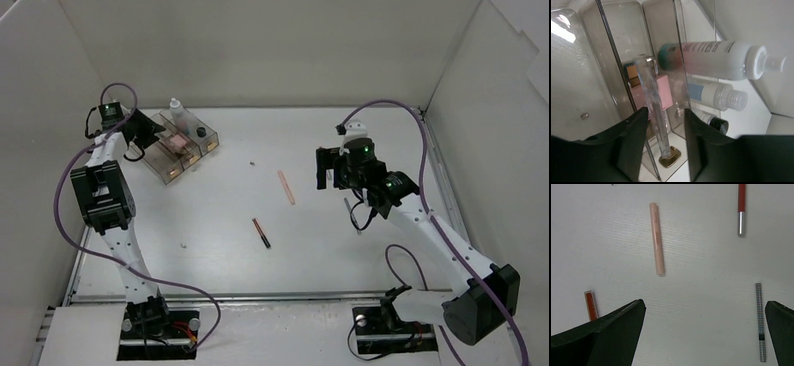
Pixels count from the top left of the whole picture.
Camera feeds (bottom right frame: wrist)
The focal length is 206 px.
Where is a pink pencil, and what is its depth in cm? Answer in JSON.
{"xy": [657, 238], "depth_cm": 35.8}
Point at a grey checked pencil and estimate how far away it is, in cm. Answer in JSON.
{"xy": [761, 322], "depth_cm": 33.4}
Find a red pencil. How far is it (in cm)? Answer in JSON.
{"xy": [741, 199], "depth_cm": 35.1}
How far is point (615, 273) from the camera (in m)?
0.365
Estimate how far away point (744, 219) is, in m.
0.351
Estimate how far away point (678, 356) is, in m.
0.344
